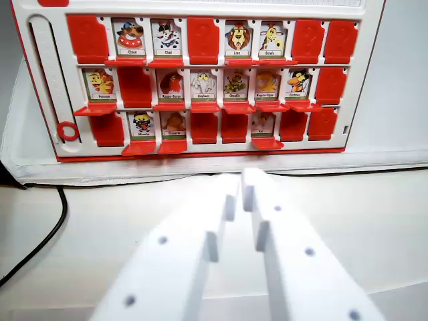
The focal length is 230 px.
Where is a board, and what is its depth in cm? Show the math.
Position in the image: (200, 80)
Opposite edges: (33, 80), (363, 80)
Size in the image = 363 − 33 = 330 px
Real size ≈ 30.9 cm
Distance = focal length × real size ÷ size in the image = 230 × 30.9 ÷ 330 = 21.5 cm
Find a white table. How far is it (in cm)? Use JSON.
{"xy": [374, 221], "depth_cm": 26.5}
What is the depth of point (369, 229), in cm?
26.1
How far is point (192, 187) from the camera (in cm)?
26.0
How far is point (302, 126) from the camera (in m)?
0.249
